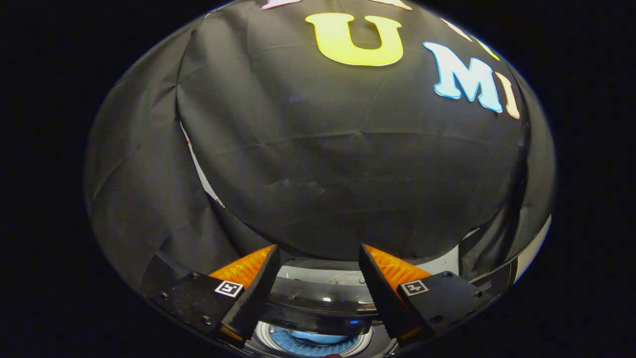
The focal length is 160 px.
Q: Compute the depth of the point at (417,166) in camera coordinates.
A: 0.529 m
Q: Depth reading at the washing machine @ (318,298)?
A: 0.225 m
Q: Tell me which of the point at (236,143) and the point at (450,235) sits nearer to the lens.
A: The point at (236,143)
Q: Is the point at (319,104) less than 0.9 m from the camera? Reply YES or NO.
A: YES
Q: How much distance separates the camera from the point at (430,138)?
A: 0.468 m
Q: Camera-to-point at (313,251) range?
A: 0.809 m
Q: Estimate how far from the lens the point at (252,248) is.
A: 0.660 m
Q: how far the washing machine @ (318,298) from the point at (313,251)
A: 0.610 m
